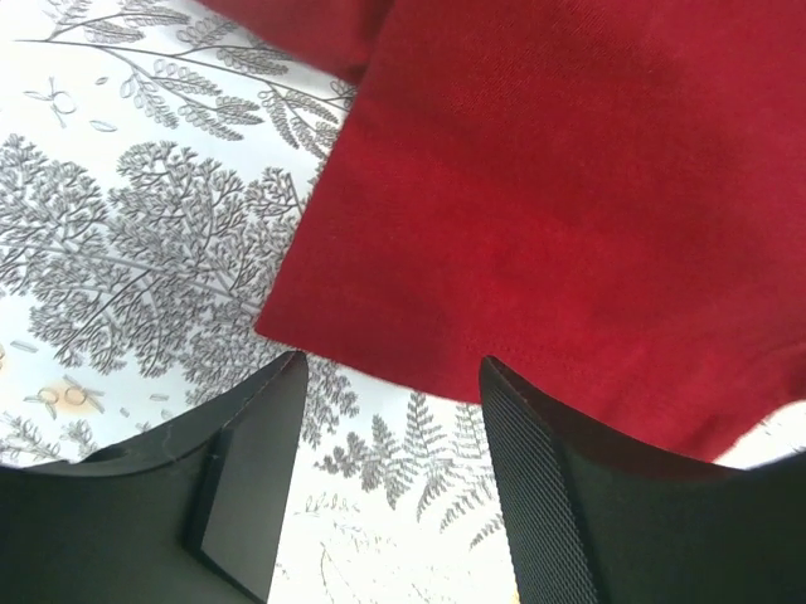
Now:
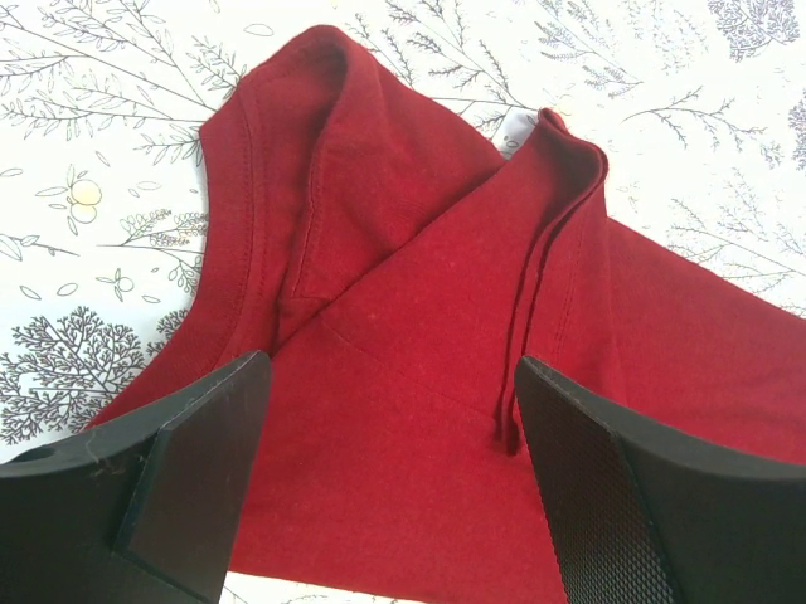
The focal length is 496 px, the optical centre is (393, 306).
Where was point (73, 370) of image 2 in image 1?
[24, 221]
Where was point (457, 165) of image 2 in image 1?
out of view
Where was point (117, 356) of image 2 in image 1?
[74, 206]
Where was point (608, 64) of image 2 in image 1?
out of view
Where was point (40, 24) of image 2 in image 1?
out of view
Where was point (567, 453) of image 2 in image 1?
on the gripper
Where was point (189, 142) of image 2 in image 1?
out of view
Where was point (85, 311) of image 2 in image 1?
[20, 141]
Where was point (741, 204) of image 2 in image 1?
out of view
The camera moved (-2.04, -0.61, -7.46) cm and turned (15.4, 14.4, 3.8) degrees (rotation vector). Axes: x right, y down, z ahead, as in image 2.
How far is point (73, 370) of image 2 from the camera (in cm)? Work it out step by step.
In image 1: (24, 221)
Lens distortion: small
Without the rotation = (24, 221) rotated by (-15.4, -14.4, -3.8) degrees = (-220, 387)
Parallax in x = -220 − 73 = -293 px
Pixels from centre = -220 − 393 = -613 px
Depth = (focal length × move right − pixels from centre × move ahead) / parallax = (496 × (-2.04) − (-613) × (-7.46)) / (-293) = (-1011.84 − 4572.98) / (-293) = -5584.82 / (-293) = 19.1 cm
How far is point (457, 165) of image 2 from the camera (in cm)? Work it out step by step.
In image 1: out of view, so can't triangulate
Estimated depth ≈ 22.2 cm
